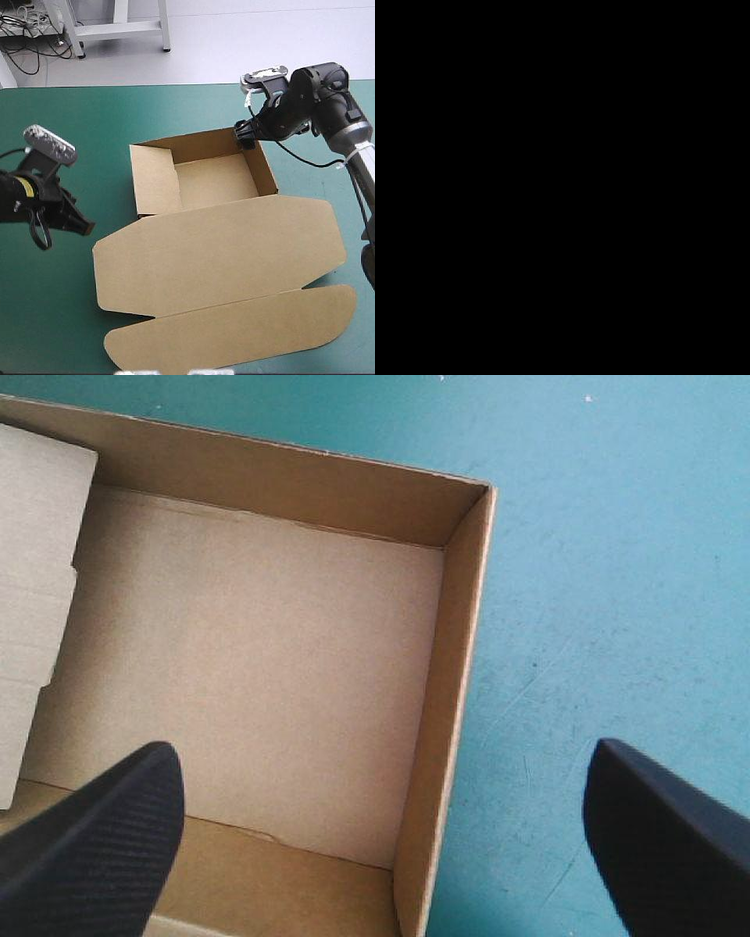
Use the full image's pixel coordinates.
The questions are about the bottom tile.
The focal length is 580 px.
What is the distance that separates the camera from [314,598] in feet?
1.100

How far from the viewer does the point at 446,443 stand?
343 millimetres

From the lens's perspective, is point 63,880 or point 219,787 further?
point 219,787

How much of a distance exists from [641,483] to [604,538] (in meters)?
0.039

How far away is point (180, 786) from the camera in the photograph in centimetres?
12.1

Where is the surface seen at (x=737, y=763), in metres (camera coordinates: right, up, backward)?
(0.192, -0.072, -0.308)

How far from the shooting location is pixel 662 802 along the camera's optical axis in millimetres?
93

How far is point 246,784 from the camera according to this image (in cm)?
32.3

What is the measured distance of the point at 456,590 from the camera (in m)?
0.273

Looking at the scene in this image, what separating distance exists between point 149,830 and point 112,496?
0.966ft

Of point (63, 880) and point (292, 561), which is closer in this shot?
point (63, 880)

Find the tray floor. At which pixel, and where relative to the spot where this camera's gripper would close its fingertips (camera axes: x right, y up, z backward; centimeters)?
(246, 668), offset (-7.4, 0.9, -21.0)

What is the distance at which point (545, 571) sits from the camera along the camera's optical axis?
0.329 metres

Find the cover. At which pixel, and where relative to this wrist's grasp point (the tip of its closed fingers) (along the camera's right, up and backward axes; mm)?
(29, 574), offset (-161, 57, -148)

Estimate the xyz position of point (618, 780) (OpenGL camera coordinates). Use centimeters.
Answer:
(4.5, -2.8, -10.7)

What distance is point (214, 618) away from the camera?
33.7 centimetres

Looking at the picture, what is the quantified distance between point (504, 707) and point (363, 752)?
0.268 ft

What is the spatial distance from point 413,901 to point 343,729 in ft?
0.370
